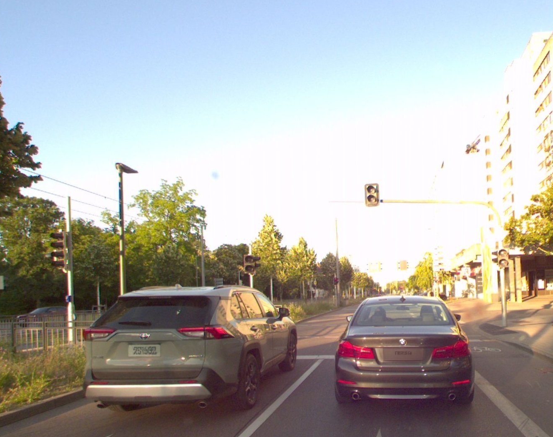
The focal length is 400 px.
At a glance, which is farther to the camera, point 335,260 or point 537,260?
point 335,260

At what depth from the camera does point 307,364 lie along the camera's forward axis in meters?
8.37

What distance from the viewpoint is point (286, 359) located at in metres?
7.64

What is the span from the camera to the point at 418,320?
481 centimetres

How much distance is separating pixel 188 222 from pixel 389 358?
72.1 m

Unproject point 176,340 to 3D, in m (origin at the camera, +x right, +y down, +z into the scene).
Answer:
(-1.08, 1.37, 4.78)

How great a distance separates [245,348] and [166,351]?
957 mm

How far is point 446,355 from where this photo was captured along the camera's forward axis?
417cm

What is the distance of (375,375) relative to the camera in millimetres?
4308

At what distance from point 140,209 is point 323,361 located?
74664 millimetres

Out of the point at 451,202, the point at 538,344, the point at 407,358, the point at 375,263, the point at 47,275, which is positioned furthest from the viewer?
the point at 375,263

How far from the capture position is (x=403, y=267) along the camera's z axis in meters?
71.1

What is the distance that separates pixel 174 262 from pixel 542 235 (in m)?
31.6

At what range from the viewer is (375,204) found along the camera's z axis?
16.6 m

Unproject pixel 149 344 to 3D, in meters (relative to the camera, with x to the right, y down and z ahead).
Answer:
(-1.39, 1.42, 4.91)

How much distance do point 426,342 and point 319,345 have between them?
746cm

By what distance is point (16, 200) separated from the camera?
353 inches

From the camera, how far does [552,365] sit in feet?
21.7

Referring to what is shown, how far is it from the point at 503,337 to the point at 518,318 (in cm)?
769

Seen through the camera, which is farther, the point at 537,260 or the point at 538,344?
the point at 537,260

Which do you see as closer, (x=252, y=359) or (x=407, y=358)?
(x=407, y=358)

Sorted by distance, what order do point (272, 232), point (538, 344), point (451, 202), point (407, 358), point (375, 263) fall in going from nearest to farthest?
point (407, 358) → point (538, 344) → point (451, 202) → point (272, 232) → point (375, 263)

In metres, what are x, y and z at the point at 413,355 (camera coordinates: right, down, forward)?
(1.56, 1.53, 4.27)
